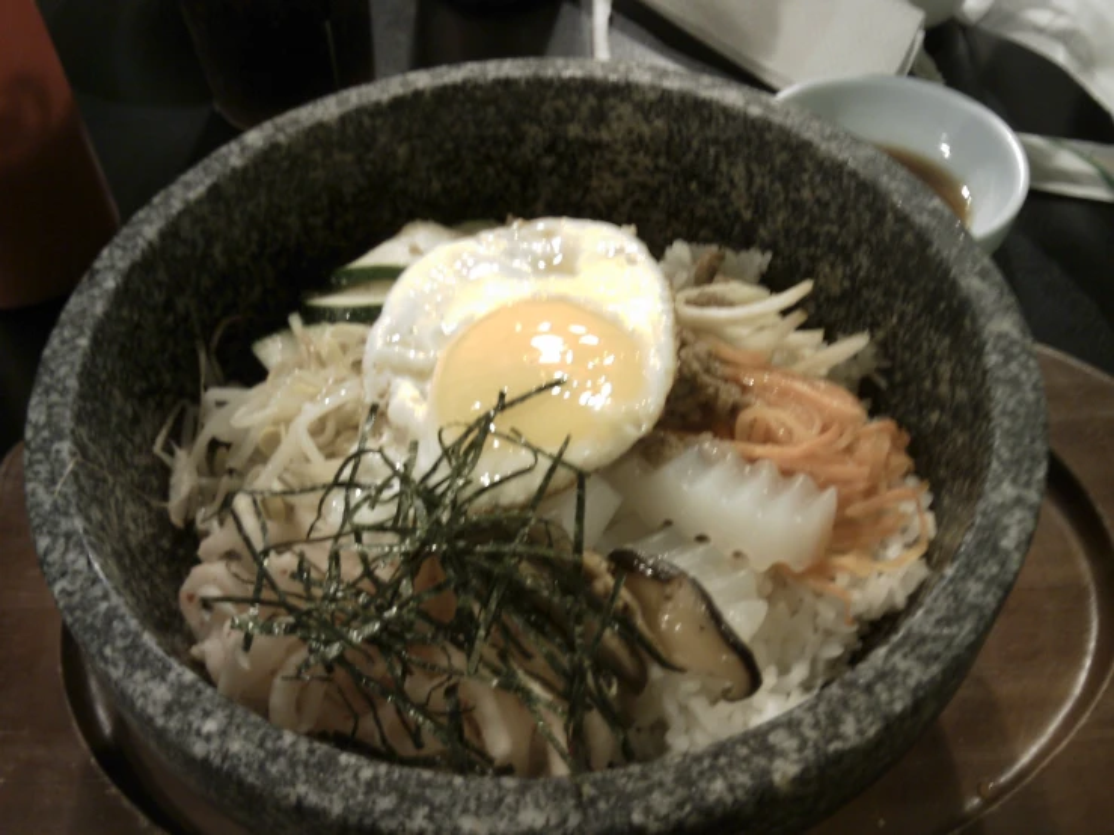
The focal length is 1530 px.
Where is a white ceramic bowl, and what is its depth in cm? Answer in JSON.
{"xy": [930, 139], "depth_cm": 45.4}
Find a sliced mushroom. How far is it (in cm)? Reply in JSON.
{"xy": [686, 623], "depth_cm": 28.5}
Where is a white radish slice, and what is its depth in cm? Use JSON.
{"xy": [731, 504], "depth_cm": 30.2}
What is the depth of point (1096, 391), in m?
0.371
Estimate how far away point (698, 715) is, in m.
0.295
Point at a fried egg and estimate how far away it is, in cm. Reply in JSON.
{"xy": [526, 345], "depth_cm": 31.8}
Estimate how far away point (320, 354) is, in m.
0.343
